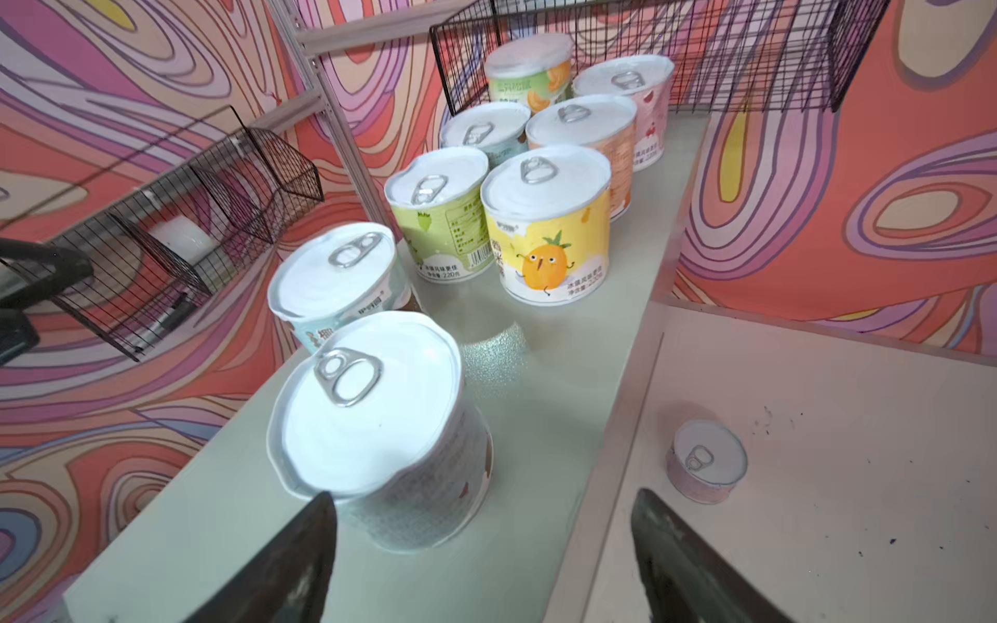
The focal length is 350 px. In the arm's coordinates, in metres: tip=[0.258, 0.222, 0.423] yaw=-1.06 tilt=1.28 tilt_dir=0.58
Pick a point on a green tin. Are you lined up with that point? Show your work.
Green tin: pixel (440, 232)
Going straight down, the gripper lands at: (511, 568)
Error right in the picture ≈ -0.027 m
Error up in the picture ≈ 0.169 m
Picture right, in the arm's axes = (cos(yaw), sin(yaw)) = (cos(-1.06), sin(-1.06)) = (0.489, -0.872)
Picture up, in the arm's axes = (-sin(yaw), cos(yaw)) = (0.872, 0.489)
Move = error right · picture right + error up · picture up = -0.027 · (0.489, -0.872) + 0.169 · (0.872, 0.489) = (0.134, 0.106) m
Goal = tip + move = (0.258, 0.222) + (0.134, 0.106) = (0.392, 0.328) m
Length of the move = √(0.134² + 0.106²) = 0.171 m
Lined up (within 0.02 m)? 0.171 ≥ 0.02, so no
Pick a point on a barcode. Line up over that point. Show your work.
Barcode: pixel (479, 258)
Going straight down, the gripper lands at: (511, 568)
Error right in the picture ≈ -0.007 m
Error up in the picture ≈ 0.175 m
Picture right, in the arm's axes = (cos(yaw), sin(yaw)) = (cos(-1.06), sin(-1.06)) = (0.489, -0.872)
Picture up, in the arm's axes = (-sin(yaw), cos(yaw)) = (0.872, 0.489)
Move = error right · picture right + error up · picture up = -0.007 · (0.489, -0.872) + 0.175 · (0.872, 0.489) = (0.149, 0.092) m
Goal = tip + move = (0.258, 0.222) + (0.149, 0.092) = (0.407, 0.314) m
Length of the move = √(0.149² + 0.092²) = 0.175 m
Lined up to begin with (within 0.02 m)? 0.175 ≥ 0.02, so no
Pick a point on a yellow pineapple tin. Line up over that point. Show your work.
Yellow pineapple tin: pixel (549, 242)
Going straight down, the gripper lands at: (511, 568)
Error right in the picture ≈ 0.039 m
Error up in the picture ≈ 0.128 m
Picture right, in the arm's axes = (cos(yaw), sin(yaw)) = (cos(-1.06), sin(-1.06)) = (0.489, -0.872)
Picture up, in the arm's axes = (-sin(yaw), cos(yaw)) = (0.872, 0.489)
Move = error right · picture right + error up · picture up = 0.039 · (0.489, -0.872) + 0.128 · (0.872, 0.489) = (0.131, 0.029) m
Goal = tip + move = (0.258, 0.222) + (0.131, 0.029) = (0.389, 0.251) m
Length of the move = √(0.131² + 0.029²) = 0.134 m
Lined up to begin with (within 0.02 m)? 0.134 ≥ 0.02, so no
